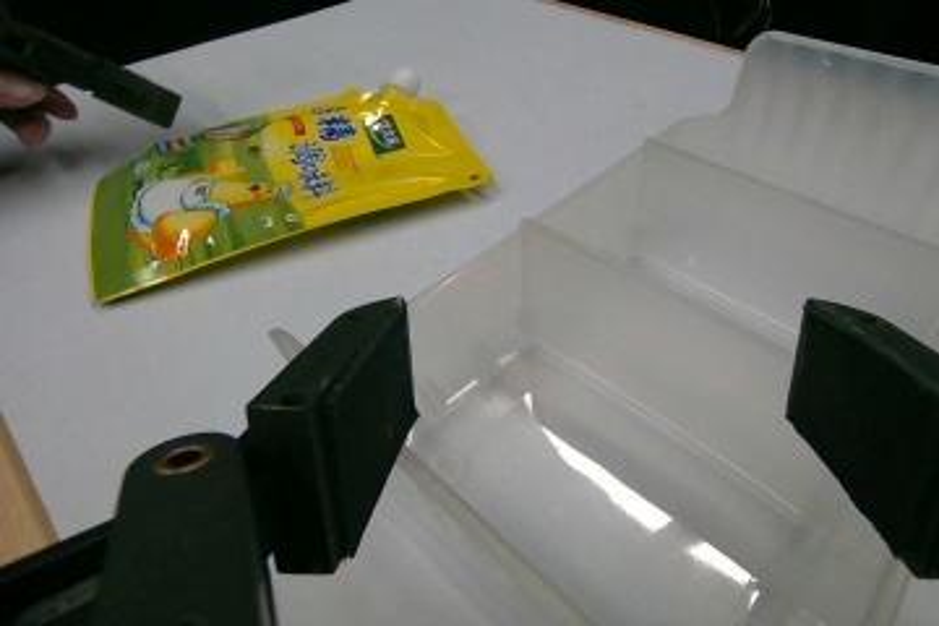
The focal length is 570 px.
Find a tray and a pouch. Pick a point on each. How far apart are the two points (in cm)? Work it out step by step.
Tray: at (914, 118), depth: about 21.8 cm
Pouch: at (272, 183), depth: about 30.2 cm
Difference across the image: about 29.0 cm
Depth difference = 30.2 - 21.8 = 8.4 cm
Distance = sqrt(difference across the image^2 + depth difference^2) = sqrt(29.0^2 + 8.4^2) = 30.2 cm
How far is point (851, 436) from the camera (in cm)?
8.6
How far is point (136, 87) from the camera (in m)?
0.338
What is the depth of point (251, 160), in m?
0.315
